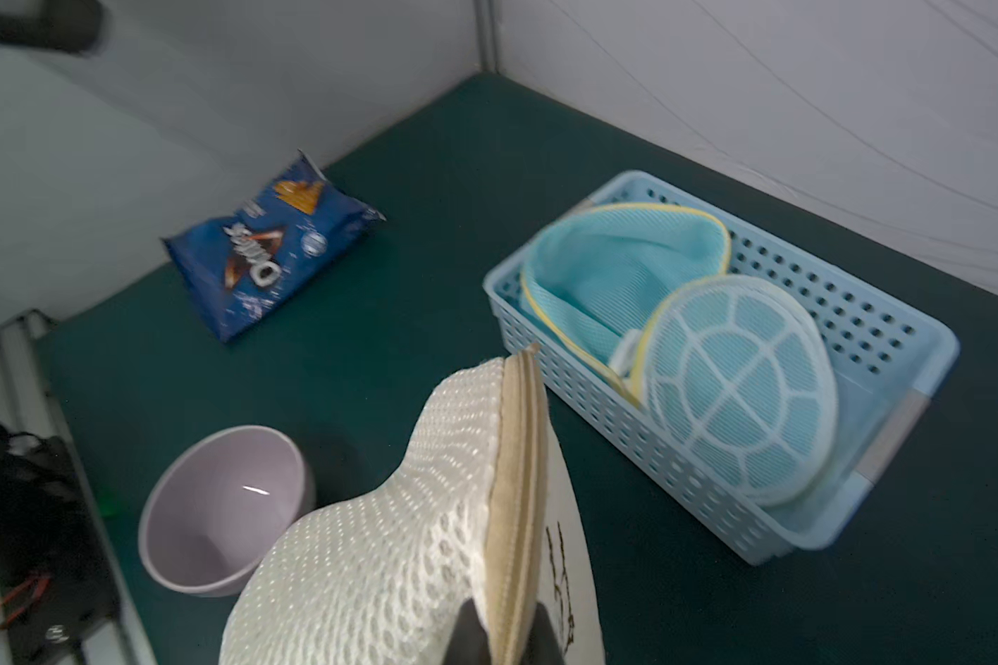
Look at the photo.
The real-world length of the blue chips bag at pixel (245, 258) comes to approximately 0.202 meters.
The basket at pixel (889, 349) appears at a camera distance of 0.393 meters.
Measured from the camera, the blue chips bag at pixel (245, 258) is 0.551 meters away.
